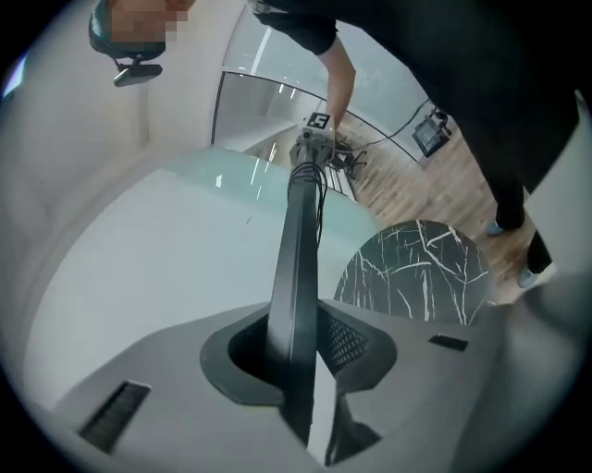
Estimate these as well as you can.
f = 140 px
The spot at (261,244) appears at a camera distance of 93.7 cm.
Of the pair the spot at (245,124) and the spot at (223,236), the one farther out is the spot at (245,124).
In this image, the depth of the spot at (228,239) is roughly 86.4 cm.
The estimated distance from the spot at (332,272) to the spot at (228,239) is 76.7 cm.
Measured in 3D, the distance from the spot at (223,236) to the spot at (269,130) is 377.6 cm.
